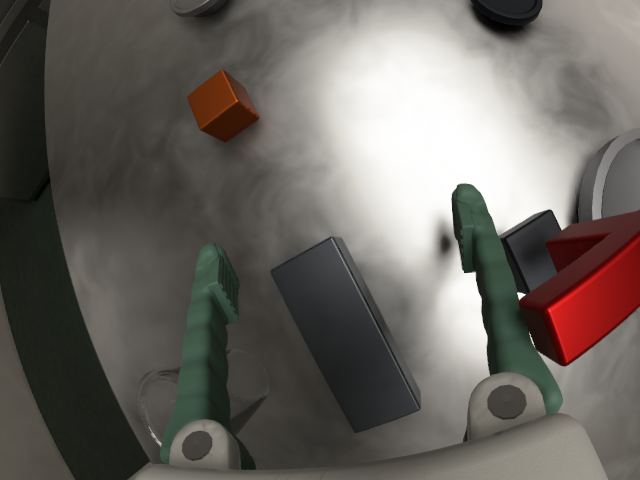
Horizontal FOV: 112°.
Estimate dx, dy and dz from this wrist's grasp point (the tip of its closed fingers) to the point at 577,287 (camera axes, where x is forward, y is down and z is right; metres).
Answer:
(-0.117, 0.012, 0.050)

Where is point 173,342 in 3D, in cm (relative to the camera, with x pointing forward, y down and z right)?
(27.4, 9.6, -13.7)

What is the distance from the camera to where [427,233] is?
215mm

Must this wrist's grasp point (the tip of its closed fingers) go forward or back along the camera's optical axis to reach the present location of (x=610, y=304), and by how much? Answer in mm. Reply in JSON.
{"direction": "back", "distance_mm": 120}

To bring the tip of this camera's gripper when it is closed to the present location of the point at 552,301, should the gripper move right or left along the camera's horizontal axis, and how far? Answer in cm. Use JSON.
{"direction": "right", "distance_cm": 4.3}

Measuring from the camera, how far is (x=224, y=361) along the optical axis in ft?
0.398

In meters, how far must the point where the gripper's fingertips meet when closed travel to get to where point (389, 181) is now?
0.072

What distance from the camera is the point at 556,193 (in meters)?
0.189

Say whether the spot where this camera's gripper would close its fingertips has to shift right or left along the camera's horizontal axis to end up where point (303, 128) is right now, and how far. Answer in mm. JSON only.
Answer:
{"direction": "left", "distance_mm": 23}

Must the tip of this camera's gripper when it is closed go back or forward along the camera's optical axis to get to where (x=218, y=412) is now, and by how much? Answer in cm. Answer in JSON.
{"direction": "back", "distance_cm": 8.5}

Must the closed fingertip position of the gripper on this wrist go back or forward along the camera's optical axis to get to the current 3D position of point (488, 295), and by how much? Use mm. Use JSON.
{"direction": "back", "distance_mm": 80}

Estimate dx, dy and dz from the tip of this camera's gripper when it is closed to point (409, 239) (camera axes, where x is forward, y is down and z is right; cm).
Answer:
(4.2, 0.1, 5.1)

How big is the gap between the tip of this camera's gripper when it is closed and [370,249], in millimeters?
56

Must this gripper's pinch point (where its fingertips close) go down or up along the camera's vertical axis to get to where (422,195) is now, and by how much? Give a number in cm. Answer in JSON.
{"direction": "up", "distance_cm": 3.0}

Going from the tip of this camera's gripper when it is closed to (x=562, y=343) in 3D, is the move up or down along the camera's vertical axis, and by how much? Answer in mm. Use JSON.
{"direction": "down", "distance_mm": 25}

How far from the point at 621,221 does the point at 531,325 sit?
49 mm

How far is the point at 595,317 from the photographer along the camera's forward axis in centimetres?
5.7

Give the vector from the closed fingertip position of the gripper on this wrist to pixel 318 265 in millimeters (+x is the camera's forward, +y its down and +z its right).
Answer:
(31, 17, -11)

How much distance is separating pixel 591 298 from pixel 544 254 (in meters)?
0.095
